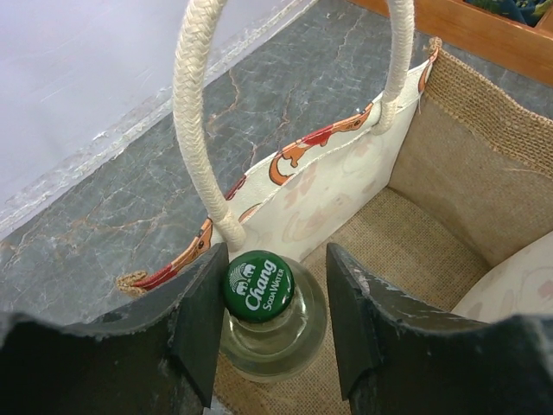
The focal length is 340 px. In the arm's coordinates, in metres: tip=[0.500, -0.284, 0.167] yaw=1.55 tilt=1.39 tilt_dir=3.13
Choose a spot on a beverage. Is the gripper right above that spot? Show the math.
Beverage: pixel (260, 286)
Going straight down, the gripper lands at: (292, 317)
Gap right in the image ~ -0.004 m
Gap up in the image ~ -0.021 m (measured parallel to the ground, though from here the point appears above the landing spot)
Image right, in the arm's axes = (cos(yaw), sin(yaw)) = (cos(1.55), sin(1.55)) = (0.021, 1.000)
Image up, in the arm's axes = (-sin(yaw), cos(yaw)) = (-1.000, 0.021)
Move = gap right * image right + gap up * image up = -0.004 * (0.021, 1.000) + (-0.021) * (-1.000, 0.021) = (0.021, -0.004) m
Target = tip + move = (0.500, -0.284) + (0.021, -0.004) = (0.521, -0.288) m
Distance to move = sqrt(0.021**2 + (-0.004)**2) = 0.021 m
Lined up (within 0.02 m)? 0.021 >= 0.02, so no
